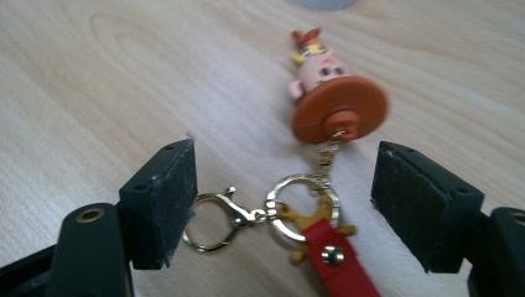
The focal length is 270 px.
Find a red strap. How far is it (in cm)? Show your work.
Pixel: (347, 281)
Edge pixels: (319, 275), (355, 254)
Size in the image = √((355 - 319)² + (275 - 254)²) = 42 px
Real size ≈ 1.6 cm
Depth = focal length · real size / size in the image = 270 · 1.6 / 42 = 10.3 cm
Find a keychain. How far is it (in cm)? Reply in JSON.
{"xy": [339, 100], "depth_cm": 10.6}
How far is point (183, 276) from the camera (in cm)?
10.1
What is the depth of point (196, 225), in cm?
10.9
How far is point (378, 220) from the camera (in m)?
0.118
